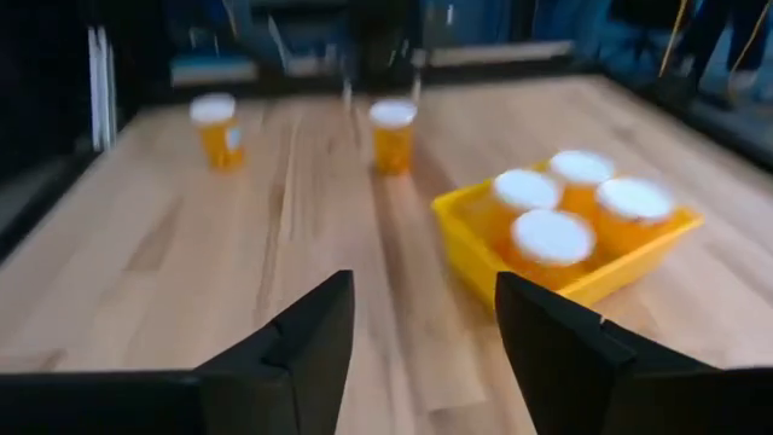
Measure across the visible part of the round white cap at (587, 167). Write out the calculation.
True size ≈ 4.6 cm
Opposite edges: (549, 163), (614, 171)
Apparent size = √((614 - 549)² + (171 - 163)²) = 65 px
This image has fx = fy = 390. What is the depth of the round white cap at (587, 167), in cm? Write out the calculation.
Depth = focal length · true size / apparent size = 390 · 4.6 / 65 = 27.6 cm
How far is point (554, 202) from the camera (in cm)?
26.1
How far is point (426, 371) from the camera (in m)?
0.24
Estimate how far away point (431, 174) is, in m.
0.42
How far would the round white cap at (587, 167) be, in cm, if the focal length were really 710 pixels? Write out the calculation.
Depth = focal length · true size / apparent size = 710 · 4.6 / 65 = 50.2 cm
